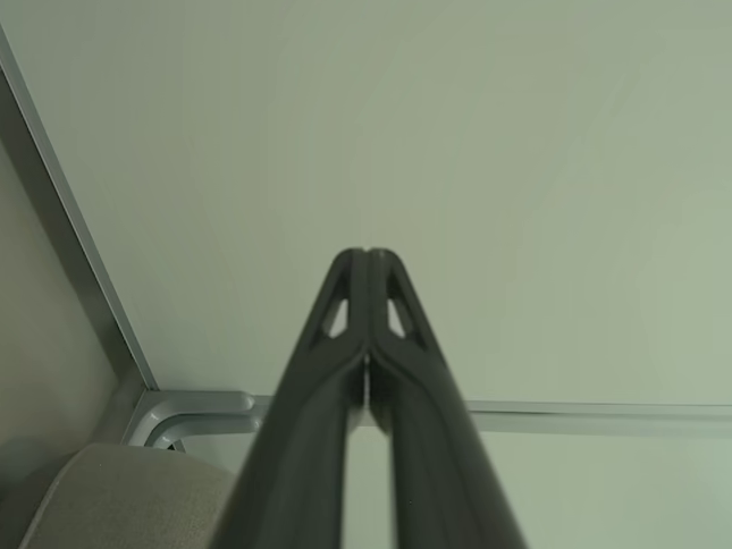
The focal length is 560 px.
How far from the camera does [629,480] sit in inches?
36.83

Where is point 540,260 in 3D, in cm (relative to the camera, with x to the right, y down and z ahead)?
(21.5, -1.9, 68.5)

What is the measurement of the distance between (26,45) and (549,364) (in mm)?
765

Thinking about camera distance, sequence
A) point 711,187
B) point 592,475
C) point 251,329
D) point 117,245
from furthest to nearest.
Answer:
point 592,475 > point 251,329 > point 117,245 > point 711,187

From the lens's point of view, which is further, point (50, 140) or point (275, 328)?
point (275, 328)

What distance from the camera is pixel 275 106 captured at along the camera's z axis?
0.581 m

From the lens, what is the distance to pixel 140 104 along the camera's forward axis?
588mm

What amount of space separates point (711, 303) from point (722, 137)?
0.235m

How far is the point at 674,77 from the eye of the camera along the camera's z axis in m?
0.522

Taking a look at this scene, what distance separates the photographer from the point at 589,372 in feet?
2.650

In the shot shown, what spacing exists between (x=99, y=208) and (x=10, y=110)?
0.545 ft

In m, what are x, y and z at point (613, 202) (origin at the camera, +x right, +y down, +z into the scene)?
(0.278, -0.082, 0.621)

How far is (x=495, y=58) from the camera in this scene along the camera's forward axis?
529mm

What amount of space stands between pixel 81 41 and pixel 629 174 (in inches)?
23.50

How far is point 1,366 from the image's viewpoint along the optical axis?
67.3cm

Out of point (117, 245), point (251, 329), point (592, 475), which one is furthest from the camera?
point (592, 475)

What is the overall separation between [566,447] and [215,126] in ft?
2.330

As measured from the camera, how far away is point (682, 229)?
633 mm

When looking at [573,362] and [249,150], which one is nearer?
[249,150]

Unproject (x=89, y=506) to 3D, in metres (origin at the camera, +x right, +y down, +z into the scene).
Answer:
(-0.295, 0.248, 0.595)

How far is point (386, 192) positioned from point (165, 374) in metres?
0.494

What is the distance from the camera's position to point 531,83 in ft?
1.776

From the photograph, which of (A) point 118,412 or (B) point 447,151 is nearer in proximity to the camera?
(B) point 447,151
